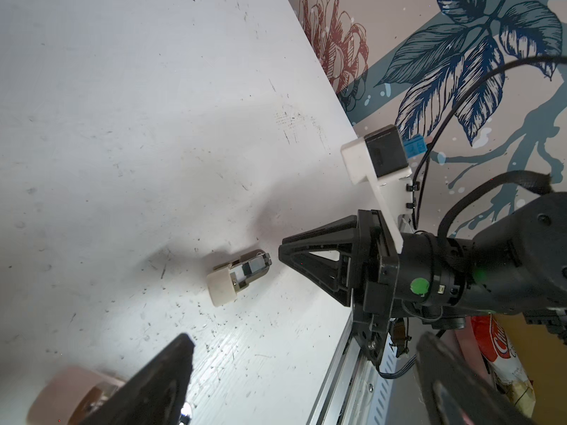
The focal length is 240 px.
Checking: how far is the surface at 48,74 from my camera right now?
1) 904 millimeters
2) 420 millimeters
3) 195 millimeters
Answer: 3
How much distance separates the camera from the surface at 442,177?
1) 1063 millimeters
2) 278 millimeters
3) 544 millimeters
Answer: 3
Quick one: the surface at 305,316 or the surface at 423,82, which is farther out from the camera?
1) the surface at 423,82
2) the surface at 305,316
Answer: 1
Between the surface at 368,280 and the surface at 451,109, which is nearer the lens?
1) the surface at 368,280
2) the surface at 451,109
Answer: 1
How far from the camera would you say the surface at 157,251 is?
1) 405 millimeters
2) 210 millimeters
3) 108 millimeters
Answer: 2
